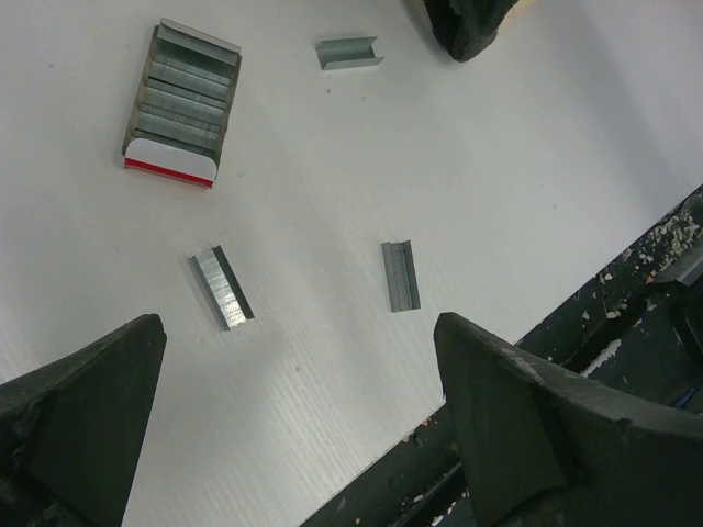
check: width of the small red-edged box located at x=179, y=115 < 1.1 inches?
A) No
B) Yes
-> A)
